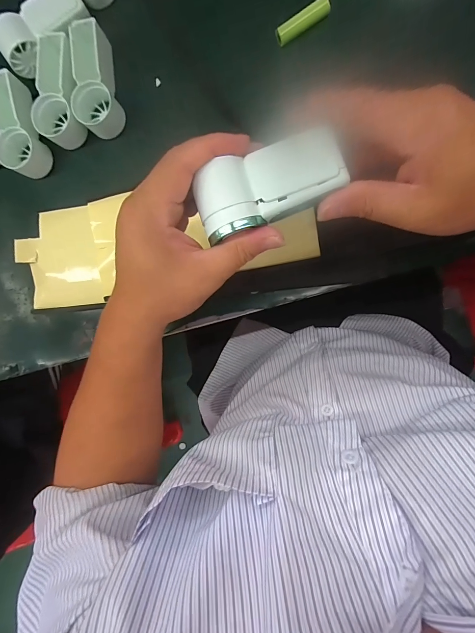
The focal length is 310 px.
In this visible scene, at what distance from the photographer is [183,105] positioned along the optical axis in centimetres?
31.9

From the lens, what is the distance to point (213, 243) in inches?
7.86

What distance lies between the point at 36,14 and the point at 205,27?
0.164 metres

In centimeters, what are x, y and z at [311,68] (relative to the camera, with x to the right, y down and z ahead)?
(7.2, -24.2, 30.7)

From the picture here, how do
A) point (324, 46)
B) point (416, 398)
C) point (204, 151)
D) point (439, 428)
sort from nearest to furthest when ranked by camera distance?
1. point (204, 151)
2. point (439, 428)
3. point (416, 398)
4. point (324, 46)

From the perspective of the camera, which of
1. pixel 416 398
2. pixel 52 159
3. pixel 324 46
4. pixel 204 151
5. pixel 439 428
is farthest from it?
pixel 52 159

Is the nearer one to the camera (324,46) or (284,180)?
(284,180)

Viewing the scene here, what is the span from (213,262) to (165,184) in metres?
0.053

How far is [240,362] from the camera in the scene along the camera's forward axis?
0.456 metres

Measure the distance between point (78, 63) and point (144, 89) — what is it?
6.1 centimetres

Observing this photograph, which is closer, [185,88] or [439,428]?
[439,428]

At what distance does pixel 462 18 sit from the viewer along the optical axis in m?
0.275

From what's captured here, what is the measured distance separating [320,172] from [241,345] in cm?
30.9

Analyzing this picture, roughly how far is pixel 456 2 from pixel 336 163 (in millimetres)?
237

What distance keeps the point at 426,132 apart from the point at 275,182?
8.0 centimetres

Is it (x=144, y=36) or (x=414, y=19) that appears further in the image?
(x=144, y=36)

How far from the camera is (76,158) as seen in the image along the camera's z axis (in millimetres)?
340

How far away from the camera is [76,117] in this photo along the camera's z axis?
0.994ft

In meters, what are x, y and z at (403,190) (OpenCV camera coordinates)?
(0.095, -0.072, 0.180)

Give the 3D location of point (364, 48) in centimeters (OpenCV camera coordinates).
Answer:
(12.1, -25.6, 29.9)

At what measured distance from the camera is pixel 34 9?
0.301m

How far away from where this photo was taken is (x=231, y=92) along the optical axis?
30.7 centimetres

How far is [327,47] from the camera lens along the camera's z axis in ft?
0.985
